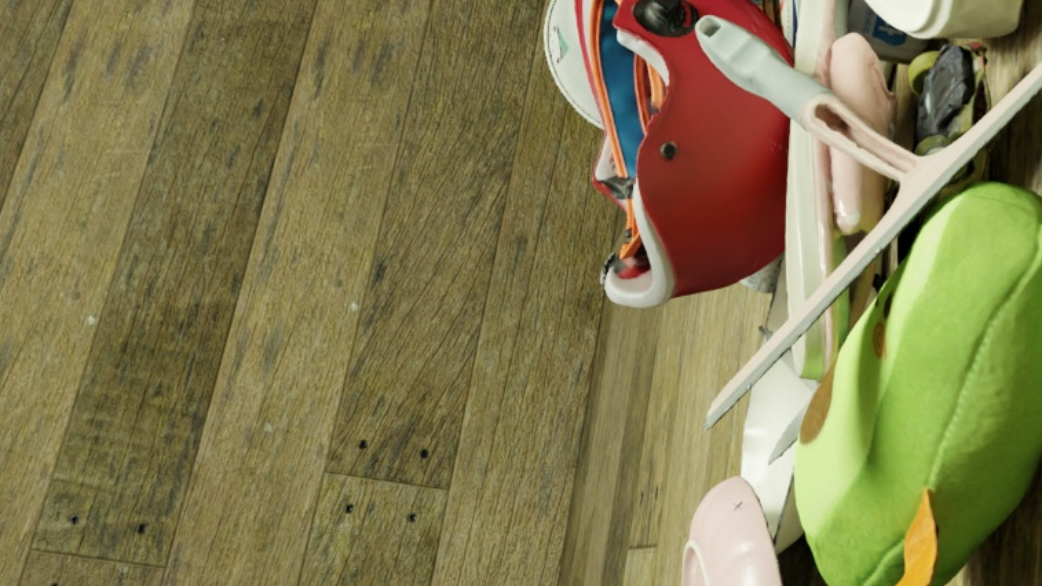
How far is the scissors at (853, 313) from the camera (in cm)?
70.4
